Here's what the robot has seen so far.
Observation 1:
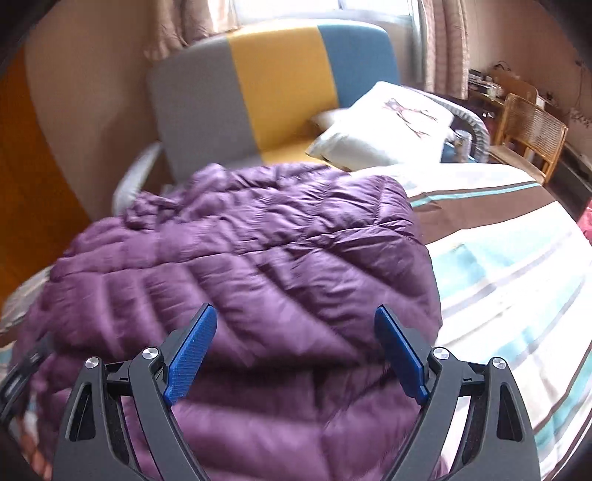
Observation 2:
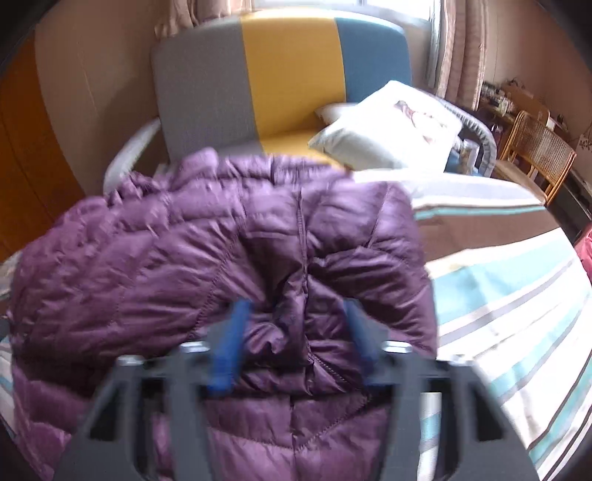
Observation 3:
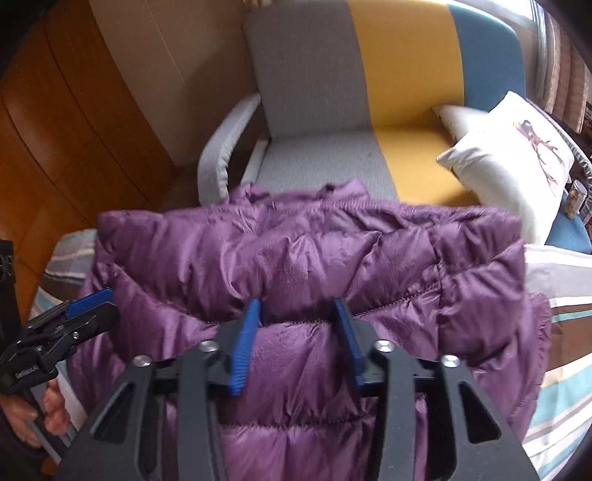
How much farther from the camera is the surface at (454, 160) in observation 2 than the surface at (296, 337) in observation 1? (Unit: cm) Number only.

47.3

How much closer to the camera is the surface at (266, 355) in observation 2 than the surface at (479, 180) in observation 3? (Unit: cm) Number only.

23.3

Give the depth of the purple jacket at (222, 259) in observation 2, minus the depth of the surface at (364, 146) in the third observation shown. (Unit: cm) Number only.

-48.4

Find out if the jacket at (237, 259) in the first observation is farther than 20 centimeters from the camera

No

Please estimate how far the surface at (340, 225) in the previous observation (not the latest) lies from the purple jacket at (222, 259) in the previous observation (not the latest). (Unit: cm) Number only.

8.0

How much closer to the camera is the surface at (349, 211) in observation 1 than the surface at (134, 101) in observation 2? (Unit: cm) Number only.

60.0

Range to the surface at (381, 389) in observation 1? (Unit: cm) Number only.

11.0

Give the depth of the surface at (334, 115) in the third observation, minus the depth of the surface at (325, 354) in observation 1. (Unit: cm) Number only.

55.9

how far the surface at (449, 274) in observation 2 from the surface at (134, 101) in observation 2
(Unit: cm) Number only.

138.0

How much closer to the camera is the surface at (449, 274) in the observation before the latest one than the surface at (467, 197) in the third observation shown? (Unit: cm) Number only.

25.3

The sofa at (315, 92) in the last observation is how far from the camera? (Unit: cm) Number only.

63.6

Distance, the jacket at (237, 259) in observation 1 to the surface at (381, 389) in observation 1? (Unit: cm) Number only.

13.8

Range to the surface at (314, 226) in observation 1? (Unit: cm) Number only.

17.2

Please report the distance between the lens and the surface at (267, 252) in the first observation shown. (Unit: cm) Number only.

17.0

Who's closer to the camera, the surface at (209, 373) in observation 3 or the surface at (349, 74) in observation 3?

surface at (209, 373) in observation 3

